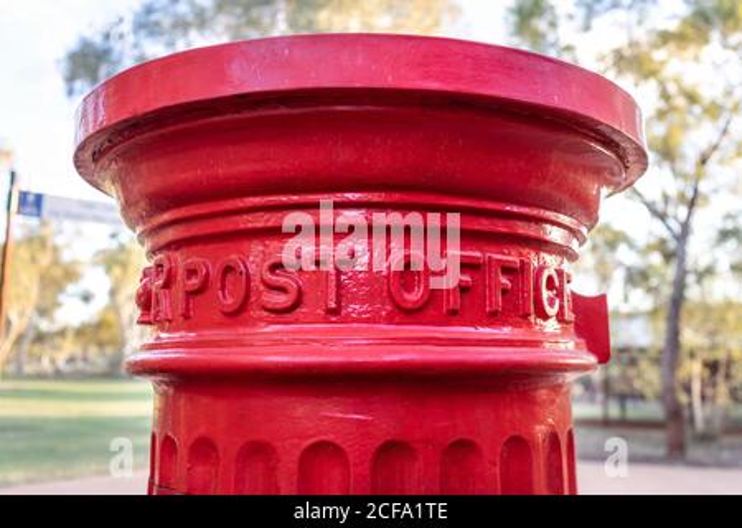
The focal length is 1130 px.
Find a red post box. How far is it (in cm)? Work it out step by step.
Pixel: (363, 322)
Opposite edges: (81, 174), (601, 302)
Apparent span = √((601 − 81)² + (302 − 174)²) = 536 px
True span ≈ 51.7 cm
Depth = focal length × true span ÷ apparent span = 1130 × 51.7 ÷ 536 = 109.0 cm
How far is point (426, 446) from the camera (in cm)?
107.7
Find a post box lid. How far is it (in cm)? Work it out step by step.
Pixel: (361, 73)
Opposite edges: (84, 98), (633, 103)
Apparent span = √((633 − 84)² + (103 − 98)²) = 549 px
True span ≈ 51.2 cm
Depth = focal length × true span ÷ apparent span = 1130 × 51.2 ÷ 549 = 105.4 cm
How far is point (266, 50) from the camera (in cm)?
103.6
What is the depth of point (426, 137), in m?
1.07
